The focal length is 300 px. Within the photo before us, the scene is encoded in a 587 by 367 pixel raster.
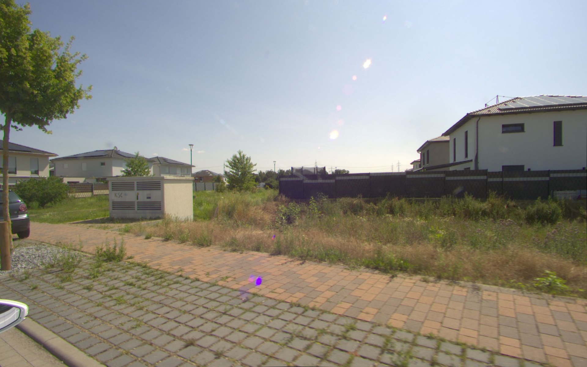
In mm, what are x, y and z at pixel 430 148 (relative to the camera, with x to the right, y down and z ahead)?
(17381, -4991, 38105)

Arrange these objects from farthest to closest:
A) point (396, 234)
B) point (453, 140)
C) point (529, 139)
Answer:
point (453, 140)
point (529, 139)
point (396, 234)

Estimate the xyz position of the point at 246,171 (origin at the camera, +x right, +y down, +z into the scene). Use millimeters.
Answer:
(-4921, -1779, 31033)

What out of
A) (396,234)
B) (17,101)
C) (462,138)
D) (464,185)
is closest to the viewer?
(17,101)

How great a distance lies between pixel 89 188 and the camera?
29868 millimetres

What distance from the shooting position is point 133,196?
41.6 feet

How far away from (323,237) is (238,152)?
26010mm

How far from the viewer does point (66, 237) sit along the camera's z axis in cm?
842

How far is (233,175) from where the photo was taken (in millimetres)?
31445

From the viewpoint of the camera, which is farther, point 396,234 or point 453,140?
point 453,140

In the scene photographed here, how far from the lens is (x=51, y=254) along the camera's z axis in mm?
6331

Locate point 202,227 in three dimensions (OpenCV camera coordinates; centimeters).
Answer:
(-236, 96, 773)

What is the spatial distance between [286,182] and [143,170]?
1483 centimetres

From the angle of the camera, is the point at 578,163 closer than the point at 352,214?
No

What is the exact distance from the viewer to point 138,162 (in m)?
28.6

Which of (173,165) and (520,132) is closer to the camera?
(520,132)

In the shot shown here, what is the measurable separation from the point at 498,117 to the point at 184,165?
60.6 meters

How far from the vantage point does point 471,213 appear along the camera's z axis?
18.1 m

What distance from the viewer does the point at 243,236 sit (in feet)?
22.7

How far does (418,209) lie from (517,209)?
540 centimetres

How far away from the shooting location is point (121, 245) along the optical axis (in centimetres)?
720

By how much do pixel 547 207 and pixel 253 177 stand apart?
2417cm

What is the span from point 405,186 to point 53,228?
19.6m
